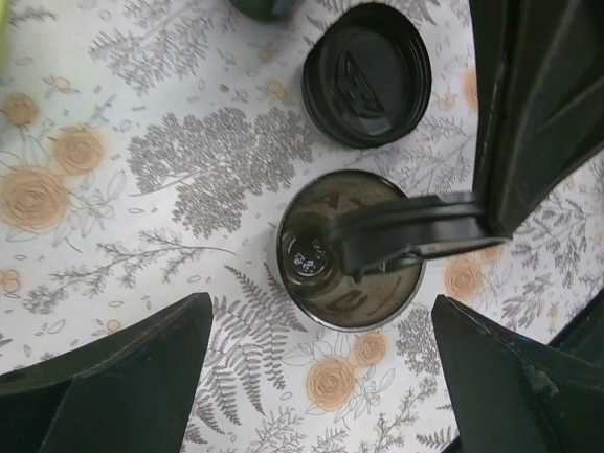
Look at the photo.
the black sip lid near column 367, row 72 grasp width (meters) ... 0.098
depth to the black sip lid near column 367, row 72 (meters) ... 0.293
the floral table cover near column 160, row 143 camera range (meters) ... 0.279
